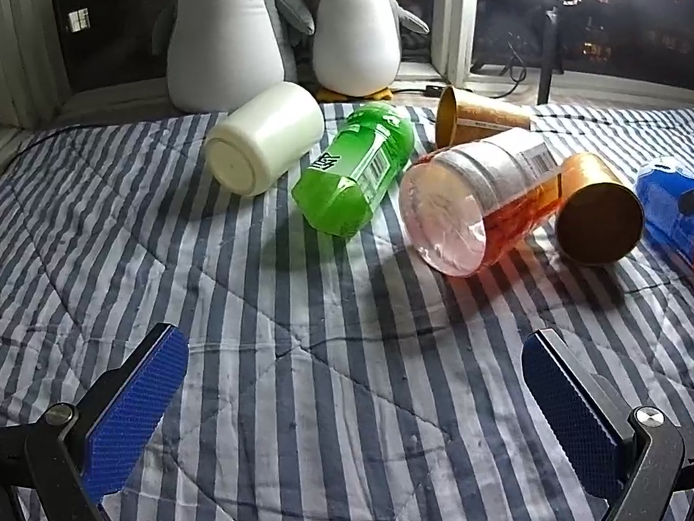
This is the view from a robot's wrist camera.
Would a finger opening of 3 centimetres be wide enough for the green bottle? -> No
The spot occupied by the green bottle near column 340, row 190 is where the white container near column 271, row 130 needs to end up; what move in the camera's left/right, up/down and forward/back directions gets it there? I need it in cm. -> Right 6.0 centimetres, down 5.2 centimetres and back 4.7 centimetres
Does the width of the white container near column 271, row 130 fall short of 3 centimetres? -> No
